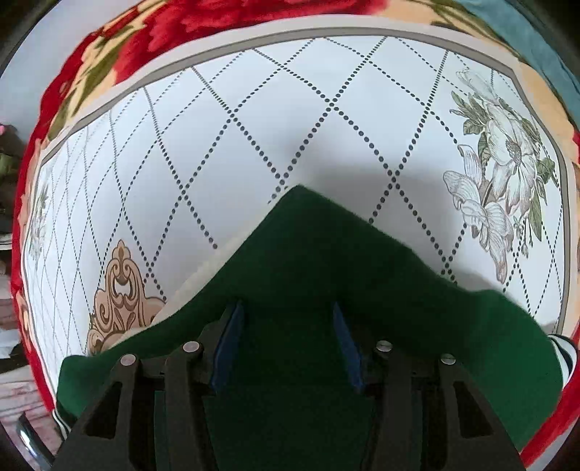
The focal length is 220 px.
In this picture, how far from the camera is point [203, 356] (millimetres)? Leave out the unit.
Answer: 73
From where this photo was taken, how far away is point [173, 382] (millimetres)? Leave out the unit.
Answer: 55
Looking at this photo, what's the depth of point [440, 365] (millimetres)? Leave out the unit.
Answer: 59
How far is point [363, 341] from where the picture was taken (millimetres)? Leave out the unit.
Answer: 80
